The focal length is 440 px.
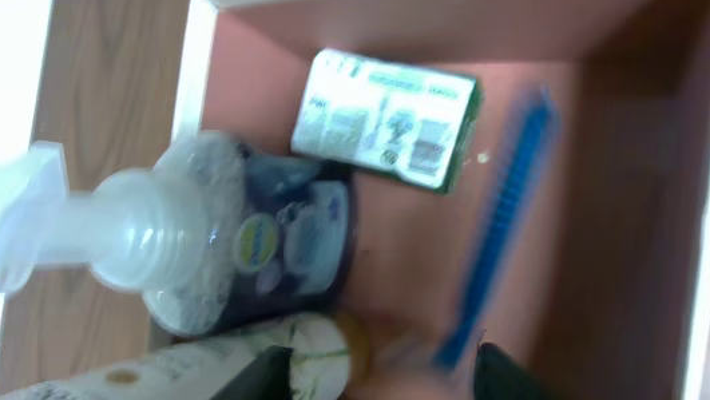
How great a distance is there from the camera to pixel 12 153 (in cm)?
41.3

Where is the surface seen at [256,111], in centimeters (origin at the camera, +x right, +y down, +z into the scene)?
(-5.0, -4.4, 22.3)

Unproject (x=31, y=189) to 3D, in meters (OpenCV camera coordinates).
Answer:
(-0.085, -0.003, 0.117)

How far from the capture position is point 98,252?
135 mm

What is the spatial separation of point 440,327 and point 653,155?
124mm

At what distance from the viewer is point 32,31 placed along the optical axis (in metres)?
0.412

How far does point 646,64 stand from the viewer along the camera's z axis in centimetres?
18.2

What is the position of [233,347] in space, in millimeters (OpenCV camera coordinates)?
(-47, 57, 167)

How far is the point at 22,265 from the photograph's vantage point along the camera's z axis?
11.6 cm

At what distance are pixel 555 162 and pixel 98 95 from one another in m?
0.368

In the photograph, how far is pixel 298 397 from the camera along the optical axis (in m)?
0.172

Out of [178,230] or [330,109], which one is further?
[330,109]

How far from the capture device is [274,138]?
9.36 inches

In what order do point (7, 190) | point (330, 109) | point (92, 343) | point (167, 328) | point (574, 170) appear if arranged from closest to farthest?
point (7, 190)
point (167, 328)
point (574, 170)
point (330, 109)
point (92, 343)

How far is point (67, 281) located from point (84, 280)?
25 millimetres

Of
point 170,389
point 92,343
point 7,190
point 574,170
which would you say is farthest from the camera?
point 92,343

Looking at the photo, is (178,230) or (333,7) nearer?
(178,230)

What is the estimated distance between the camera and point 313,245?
0.670 ft

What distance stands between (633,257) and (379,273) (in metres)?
0.121

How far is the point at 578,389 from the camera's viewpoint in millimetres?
185

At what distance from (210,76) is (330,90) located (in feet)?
0.193

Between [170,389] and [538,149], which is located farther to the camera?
[538,149]

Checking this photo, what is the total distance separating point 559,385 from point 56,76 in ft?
1.556
